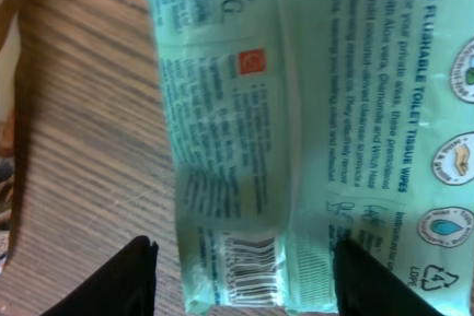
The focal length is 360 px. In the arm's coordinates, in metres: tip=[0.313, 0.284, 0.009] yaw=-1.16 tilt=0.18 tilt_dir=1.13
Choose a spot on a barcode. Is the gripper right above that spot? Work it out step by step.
Barcode: at (250, 253)
Going straight down, the gripper lands at: (254, 256)
Offset right in the image ~ 0.000 m
Offset up in the image ~ 0.004 m
Image right, in the arm's axes = (cos(yaw), sin(yaw)) = (cos(-1.16), sin(-1.16)) = (0.399, -0.917)
Image up, in the arm's axes = (-sin(yaw), cos(yaw)) = (0.917, 0.399)
Move = offset right * image right + offset up * image up = 0.000 * (0.399, -0.917) + 0.004 * (0.917, 0.399) = (0.004, 0.002) m
New position = tip + move = (0.313, 0.284) + (0.004, 0.002) = (0.317, 0.286) m
Length of the move = sqrt(0.004**2 + 0.002**2) = 0.004 m
Lined up (within 0.02 m)? 0.004 < 0.02, so yes
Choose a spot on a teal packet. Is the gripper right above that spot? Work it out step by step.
Teal packet: at (332, 28)
Going straight down, the gripper lands at: (254, 256)
Offset right in the image ~ 0.016 m
Offset up in the image ~ 0.060 m
Image right, in the arm's axes = (cos(yaw), sin(yaw)) = (cos(-1.16), sin(-1.16)) = (0.399, -0.917)
Image up, in the arm's axes = (-sin(yaw), cos(yaw)) = (0.917, 0.399)
Move = offset right * image right + offset up * image up = 0.016 * (0.399, -0.917) + 0.060 * (0.917, 0.399) = (0.061, 0.009) m
New position = tip + move = (0.313, 0.284) + (0.061, 0.009) = (0.374, 0.293) m
Length of the move = sqrt(0.061**2 + 0.009**2) = 0.062 m
Lined up (within 0.02 m)? 0.062 >= 0.02, so no
